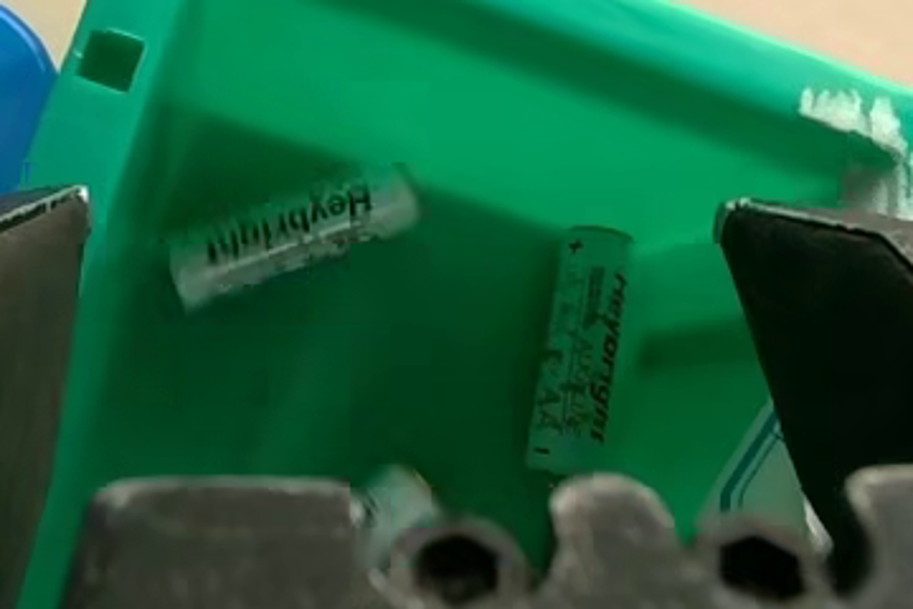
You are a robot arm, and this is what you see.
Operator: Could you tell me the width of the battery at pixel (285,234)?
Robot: 1.4 cm
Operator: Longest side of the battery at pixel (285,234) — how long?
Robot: 4.9 cm
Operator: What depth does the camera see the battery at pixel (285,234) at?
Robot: 18.9 cm
